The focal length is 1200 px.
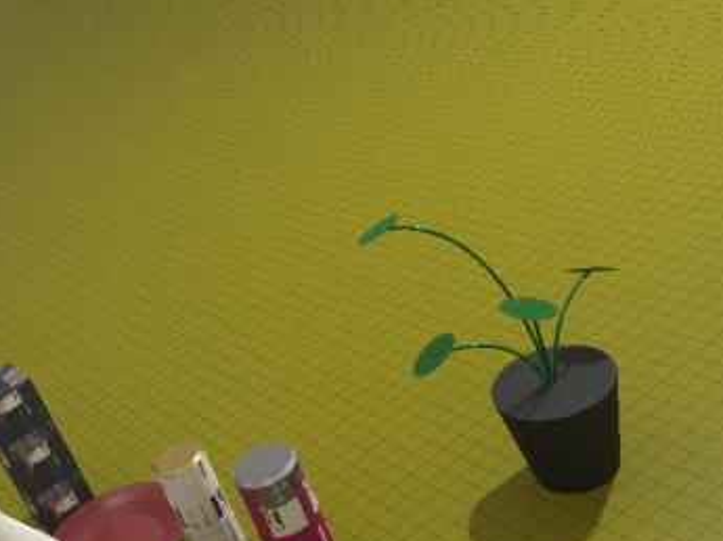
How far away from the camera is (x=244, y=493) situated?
3.662 ft

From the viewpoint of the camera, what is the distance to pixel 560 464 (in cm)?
112.8

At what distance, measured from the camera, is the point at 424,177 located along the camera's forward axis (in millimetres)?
1856

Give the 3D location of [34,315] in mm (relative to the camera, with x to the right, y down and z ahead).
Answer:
(-524, 71, 1879)

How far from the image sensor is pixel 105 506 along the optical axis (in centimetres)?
133.4

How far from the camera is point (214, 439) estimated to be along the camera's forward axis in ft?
4.636

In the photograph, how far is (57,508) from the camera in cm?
132.2

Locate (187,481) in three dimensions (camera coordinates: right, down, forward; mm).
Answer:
(-168, 205, 1144)

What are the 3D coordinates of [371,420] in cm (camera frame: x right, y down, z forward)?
(1.1, 16.9, 135.1)

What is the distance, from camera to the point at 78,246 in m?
2.069

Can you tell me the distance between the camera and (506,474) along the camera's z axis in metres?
1.204

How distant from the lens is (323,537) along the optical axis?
115.7 cm
